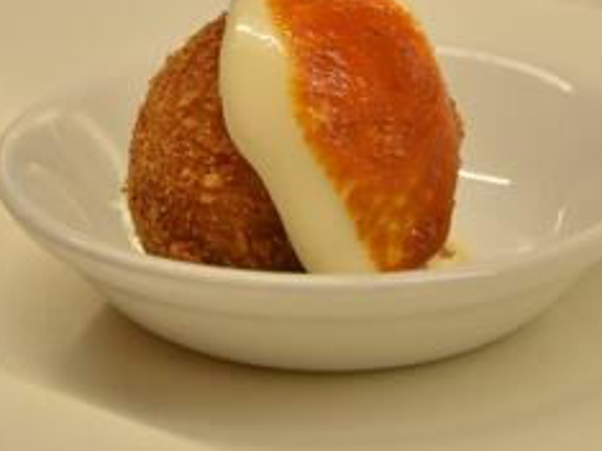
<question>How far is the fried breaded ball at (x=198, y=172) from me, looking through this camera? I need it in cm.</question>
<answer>51.0 cm or so.</answer>
